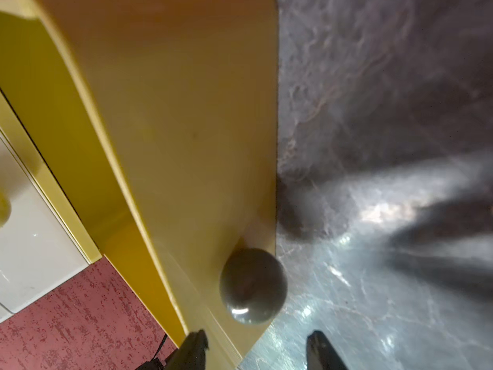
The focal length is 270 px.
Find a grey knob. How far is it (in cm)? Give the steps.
Position in the image: (252, 278)
Edges: (220, 286), (286, 286)
Size in pixels = 286 - 220 = 66 px
Physical size: about 2.7 cm
Distance = focal length * physical size / size in pixels = 270 * 2.7 / 66 = 11.0 cm
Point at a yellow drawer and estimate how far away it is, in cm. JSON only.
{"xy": [131, 59], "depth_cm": 5.4}
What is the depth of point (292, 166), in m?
0.105
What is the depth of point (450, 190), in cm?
6.7
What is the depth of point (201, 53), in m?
0.065
